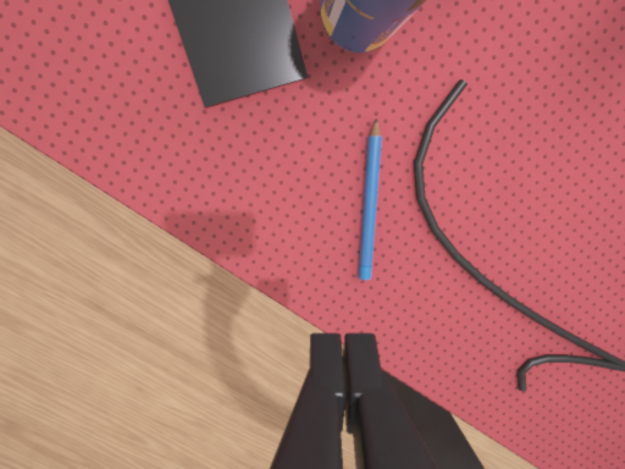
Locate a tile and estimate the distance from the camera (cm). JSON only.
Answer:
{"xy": [238, 47], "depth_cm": 24.3}

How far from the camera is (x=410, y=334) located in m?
0.31

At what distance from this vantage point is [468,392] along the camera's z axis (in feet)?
1.07

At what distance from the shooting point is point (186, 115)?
0.26m

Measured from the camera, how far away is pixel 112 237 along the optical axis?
914 millimetres

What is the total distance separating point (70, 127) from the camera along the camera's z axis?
0.25m

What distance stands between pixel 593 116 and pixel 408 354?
0.763ft

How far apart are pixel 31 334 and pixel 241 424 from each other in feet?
2.00

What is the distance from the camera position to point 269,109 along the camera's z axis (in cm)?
25.8

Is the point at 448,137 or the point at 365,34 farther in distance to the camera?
the point at 448,137

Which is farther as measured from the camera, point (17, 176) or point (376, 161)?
point (17, 176)

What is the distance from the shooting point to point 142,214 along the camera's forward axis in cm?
26.9

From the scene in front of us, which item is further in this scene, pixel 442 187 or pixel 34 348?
pixel 34 348

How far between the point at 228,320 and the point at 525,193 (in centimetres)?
84.5

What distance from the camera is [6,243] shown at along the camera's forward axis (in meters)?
0.90

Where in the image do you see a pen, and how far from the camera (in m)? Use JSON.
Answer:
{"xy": [370, 202], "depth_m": 0.269}

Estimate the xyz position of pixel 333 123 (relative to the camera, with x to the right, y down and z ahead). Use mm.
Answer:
(15, -79, 264)

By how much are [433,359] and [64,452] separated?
47.49 inches

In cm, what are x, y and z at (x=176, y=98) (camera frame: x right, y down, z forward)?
(-9.3, -9.3, 25.2)
